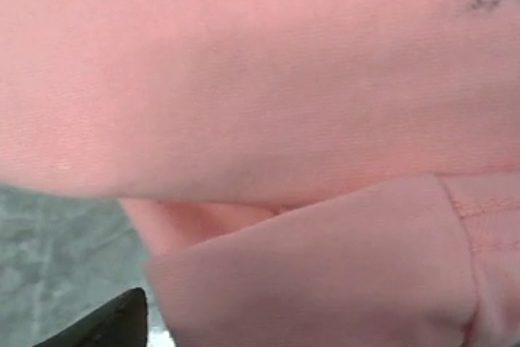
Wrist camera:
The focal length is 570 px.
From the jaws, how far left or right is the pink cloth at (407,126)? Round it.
Estimate: 3 centimetres right.

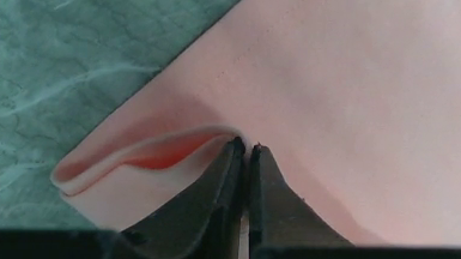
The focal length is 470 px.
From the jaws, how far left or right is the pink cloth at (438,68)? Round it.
Estimate: 9 centimetres right.

